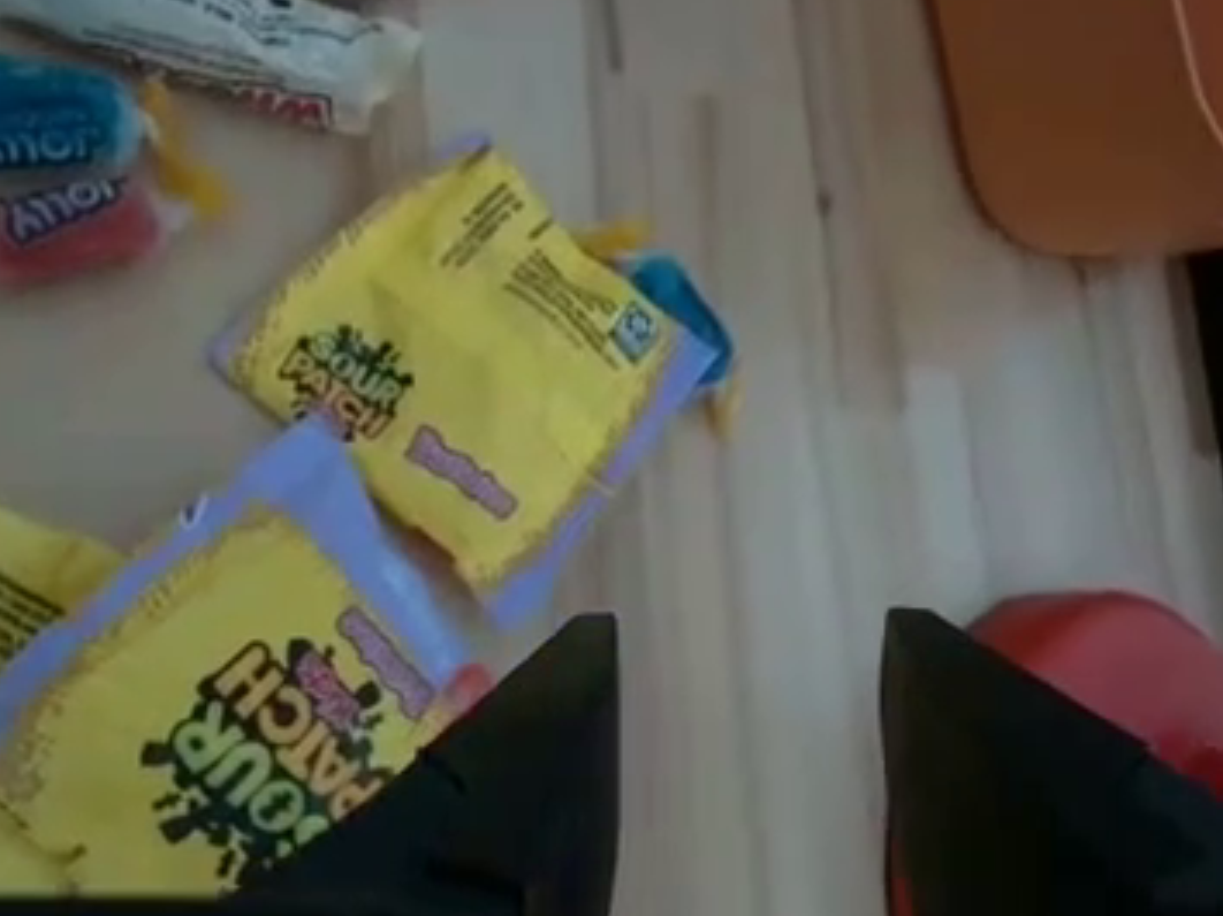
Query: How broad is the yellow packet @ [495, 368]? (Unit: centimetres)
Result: 7.6 cm
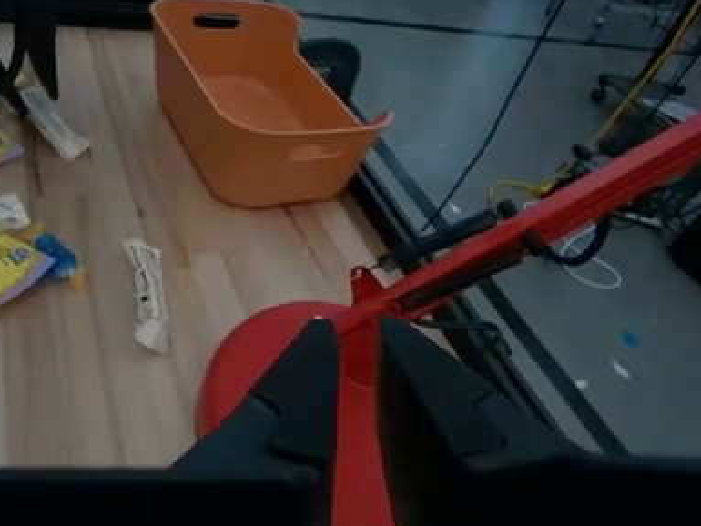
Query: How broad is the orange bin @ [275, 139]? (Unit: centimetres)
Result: 22.0 cm
